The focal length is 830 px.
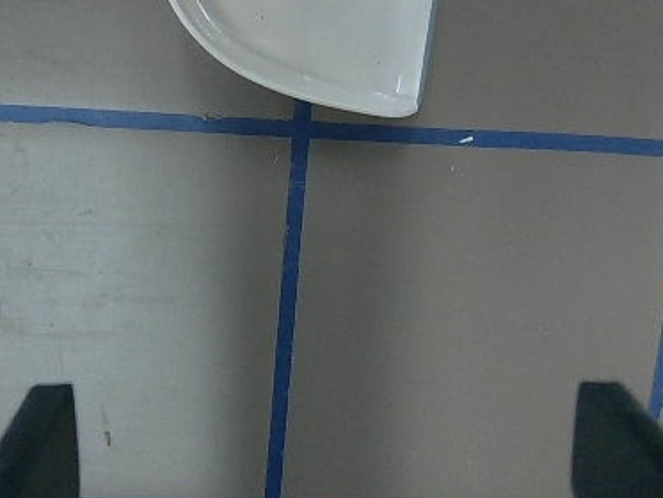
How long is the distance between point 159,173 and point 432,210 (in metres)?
0.161

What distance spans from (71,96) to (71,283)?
0.350 feet

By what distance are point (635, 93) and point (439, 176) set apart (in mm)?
124

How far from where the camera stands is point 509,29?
1.553ft

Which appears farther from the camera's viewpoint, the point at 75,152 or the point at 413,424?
the point at 413,424

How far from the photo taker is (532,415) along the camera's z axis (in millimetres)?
536

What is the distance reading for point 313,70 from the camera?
45.6 cm

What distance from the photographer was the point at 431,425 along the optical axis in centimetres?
52.7

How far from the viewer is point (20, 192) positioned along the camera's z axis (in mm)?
452

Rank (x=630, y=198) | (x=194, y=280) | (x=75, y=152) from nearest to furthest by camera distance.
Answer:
(x=75, y=152)
(x=194, y=280)
(x=630, y=198)

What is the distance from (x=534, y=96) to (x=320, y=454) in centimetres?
24.9

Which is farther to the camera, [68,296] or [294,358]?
[294,358]

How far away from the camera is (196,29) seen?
401mm

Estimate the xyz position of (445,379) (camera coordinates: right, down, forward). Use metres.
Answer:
(0.069, 0.079, 0.521)

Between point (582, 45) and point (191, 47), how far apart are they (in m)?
0.223

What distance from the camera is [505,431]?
536 mm

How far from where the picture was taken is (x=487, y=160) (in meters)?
0.491

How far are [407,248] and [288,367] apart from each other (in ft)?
0.329

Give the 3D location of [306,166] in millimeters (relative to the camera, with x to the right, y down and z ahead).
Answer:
(-14, -47, 474)

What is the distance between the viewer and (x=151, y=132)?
0.455 m

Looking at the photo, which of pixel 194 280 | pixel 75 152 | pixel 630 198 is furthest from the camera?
pixel 630 198

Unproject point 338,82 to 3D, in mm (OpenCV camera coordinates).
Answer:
(4, -93, 460)

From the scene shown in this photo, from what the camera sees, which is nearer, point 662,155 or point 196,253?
point 196,253
